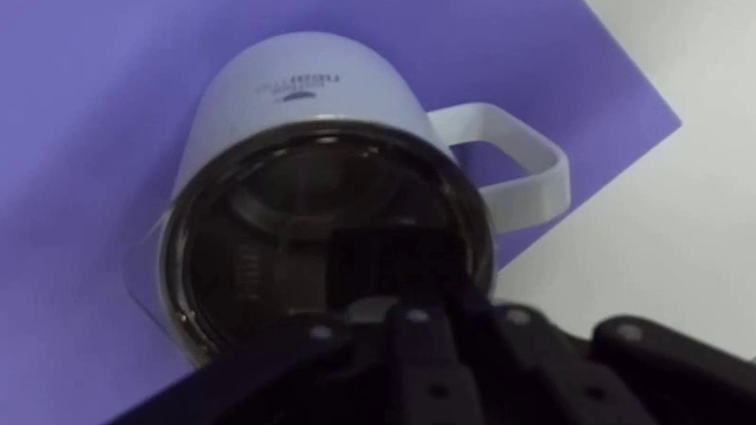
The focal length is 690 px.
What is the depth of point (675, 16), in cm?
25.0
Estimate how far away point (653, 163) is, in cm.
27.5
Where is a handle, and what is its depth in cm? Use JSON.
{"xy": [526, 200], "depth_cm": 18.6}
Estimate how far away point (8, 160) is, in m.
0.27
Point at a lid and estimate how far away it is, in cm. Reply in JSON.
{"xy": [317, 177], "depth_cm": 17.0}
